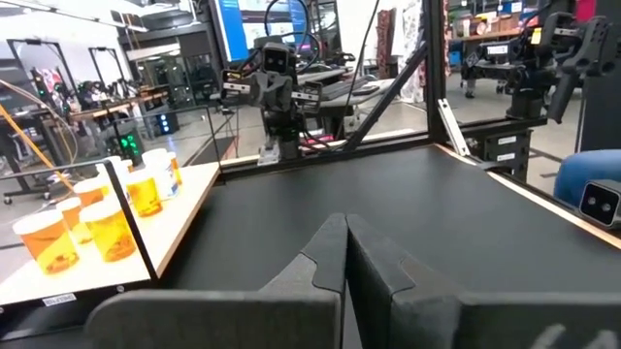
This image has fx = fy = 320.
Q: What's the depth of the surface at x=590, y=236 in this frame?
A: Roughly 14.2 inches from the viewpoint.
Q: What's the depth of the surface at x=253, y=89 in this frame?
A: Roughly 21.9 inches from the viewpoint.
Q: What's the depth of the bottles near x=108, y=228 in this frame?
A: Roughly 14.5 inches from the viewpoint.
Q: What's the depth of the surface at x=140, y=141 in this frame?
A: Roughly 164.2 inches from the viewpoint.
Q: What's the depth of the surface at x=333, y=105 in this frame?
A: Roughly 47.5 inches from the viewpoint.
